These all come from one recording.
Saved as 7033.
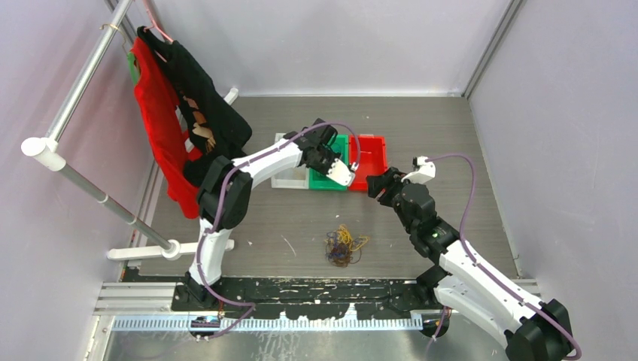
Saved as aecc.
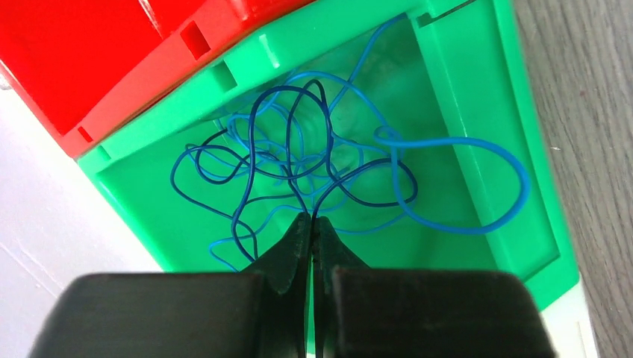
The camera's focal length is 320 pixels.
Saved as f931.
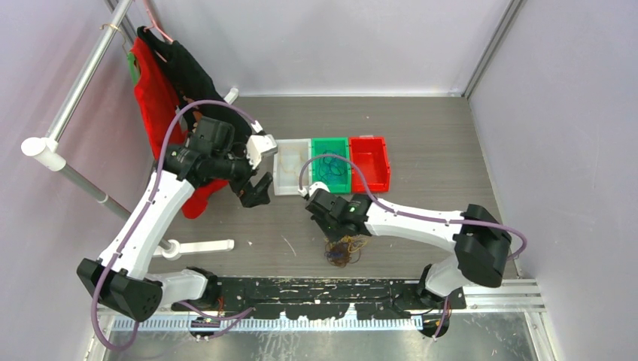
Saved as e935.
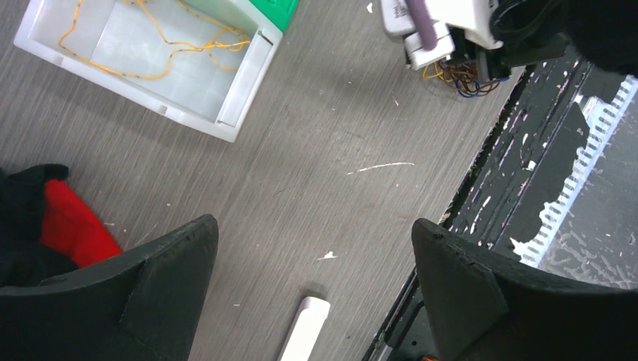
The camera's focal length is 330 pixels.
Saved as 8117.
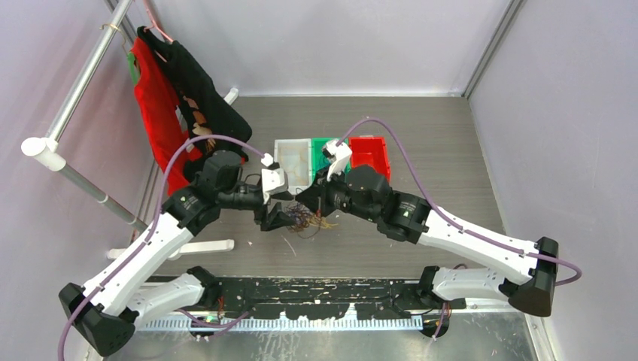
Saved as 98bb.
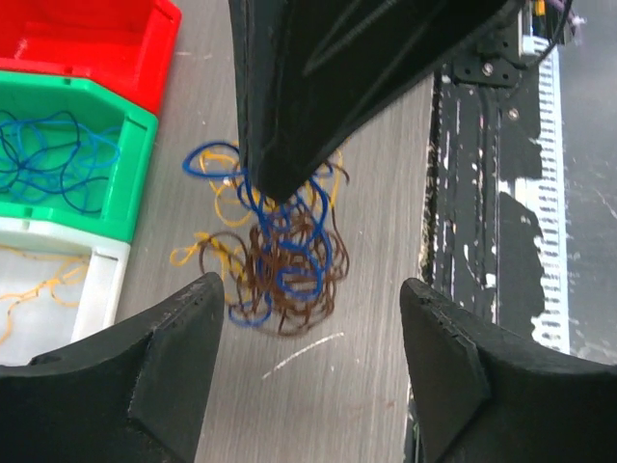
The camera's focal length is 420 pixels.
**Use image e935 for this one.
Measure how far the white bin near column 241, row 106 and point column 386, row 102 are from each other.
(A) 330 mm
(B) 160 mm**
(B)

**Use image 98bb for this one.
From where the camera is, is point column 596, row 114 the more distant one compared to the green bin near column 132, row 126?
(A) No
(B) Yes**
(B)

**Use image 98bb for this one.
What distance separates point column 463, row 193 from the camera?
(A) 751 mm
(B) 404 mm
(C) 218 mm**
(B)

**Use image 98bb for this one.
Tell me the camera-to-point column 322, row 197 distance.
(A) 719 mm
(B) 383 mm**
(B)

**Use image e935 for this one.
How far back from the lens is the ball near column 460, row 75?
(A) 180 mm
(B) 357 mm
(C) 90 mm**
(B)

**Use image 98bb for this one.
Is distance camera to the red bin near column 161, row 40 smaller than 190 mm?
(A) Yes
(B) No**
(B)

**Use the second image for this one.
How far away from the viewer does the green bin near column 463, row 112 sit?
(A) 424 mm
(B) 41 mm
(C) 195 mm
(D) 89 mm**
(D)

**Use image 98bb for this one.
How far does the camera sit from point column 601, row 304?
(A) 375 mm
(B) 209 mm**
(A)

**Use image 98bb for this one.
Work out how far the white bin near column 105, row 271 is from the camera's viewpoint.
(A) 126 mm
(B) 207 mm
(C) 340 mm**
(C)

